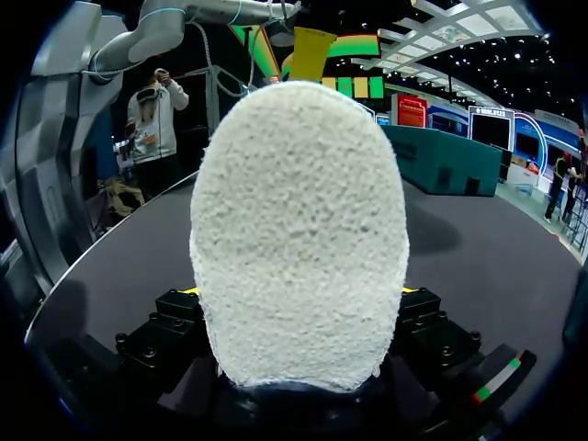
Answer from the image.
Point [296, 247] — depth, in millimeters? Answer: Roughly 47mm
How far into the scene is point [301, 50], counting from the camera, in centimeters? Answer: Roughly 8.9cm
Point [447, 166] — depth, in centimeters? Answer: Roughly 32.2cm
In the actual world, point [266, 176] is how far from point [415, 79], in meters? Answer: Roughly 8.253m
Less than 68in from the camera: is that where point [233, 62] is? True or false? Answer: False
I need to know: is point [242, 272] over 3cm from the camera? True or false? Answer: True
